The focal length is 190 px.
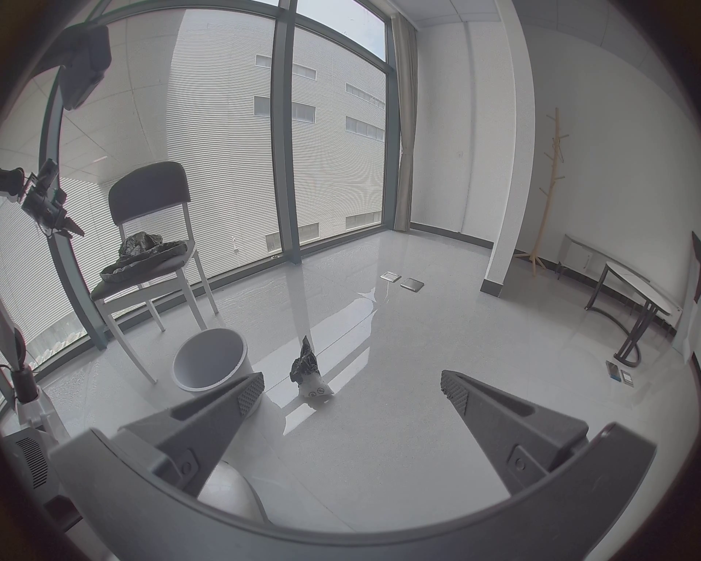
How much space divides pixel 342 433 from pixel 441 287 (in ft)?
3.406

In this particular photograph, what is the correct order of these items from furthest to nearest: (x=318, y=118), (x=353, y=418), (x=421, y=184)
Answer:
(x=421, y=184), (x=318, y=118), (x=353, y=418)

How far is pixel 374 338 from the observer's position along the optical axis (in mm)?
811

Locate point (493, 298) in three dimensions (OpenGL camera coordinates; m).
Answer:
(0.956, -0.117, -1.067)

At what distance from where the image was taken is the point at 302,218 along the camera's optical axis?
156.3 centimetres

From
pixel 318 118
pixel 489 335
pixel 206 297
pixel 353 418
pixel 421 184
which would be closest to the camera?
pixel 353 418

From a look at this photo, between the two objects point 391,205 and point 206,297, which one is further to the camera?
point 391,205

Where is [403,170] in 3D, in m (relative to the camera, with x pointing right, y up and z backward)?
(0.653, 1.338, -2.050)

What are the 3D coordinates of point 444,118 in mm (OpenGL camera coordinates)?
(1130, 1944, -1671)

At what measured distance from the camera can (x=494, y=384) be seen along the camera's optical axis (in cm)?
55.8

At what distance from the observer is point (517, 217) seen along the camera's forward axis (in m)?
0.834

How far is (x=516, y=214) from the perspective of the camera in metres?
0.832

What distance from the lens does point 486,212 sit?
1877 millimetres

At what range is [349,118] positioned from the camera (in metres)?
1.511

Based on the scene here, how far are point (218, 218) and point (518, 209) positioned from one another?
1854 millimetres

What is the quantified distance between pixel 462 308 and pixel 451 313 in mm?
105

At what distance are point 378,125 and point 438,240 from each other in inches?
60.95

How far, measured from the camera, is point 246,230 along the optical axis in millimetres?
1242

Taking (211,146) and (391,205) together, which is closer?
(211,146)

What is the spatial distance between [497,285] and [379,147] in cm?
197.7

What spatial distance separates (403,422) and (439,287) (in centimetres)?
90.3

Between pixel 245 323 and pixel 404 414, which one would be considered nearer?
pixel 404 414

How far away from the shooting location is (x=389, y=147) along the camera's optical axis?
2003mm
